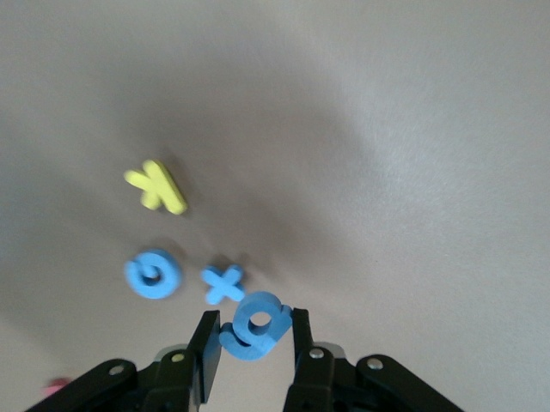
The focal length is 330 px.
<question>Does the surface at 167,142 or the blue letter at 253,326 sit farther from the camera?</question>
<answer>the surface at 167,142</answer>
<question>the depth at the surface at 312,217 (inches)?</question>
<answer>roughly 7.8 in</answer>
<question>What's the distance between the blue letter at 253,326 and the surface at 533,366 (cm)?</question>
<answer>roughly 18.4 cm</answer>
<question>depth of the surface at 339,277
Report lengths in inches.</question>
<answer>roughly 8.1 in</answer>
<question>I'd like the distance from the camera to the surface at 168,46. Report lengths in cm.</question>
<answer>roughly 18.2 cm</answer>
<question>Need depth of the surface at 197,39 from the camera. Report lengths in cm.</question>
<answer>roughly 18.0 cm</answer>
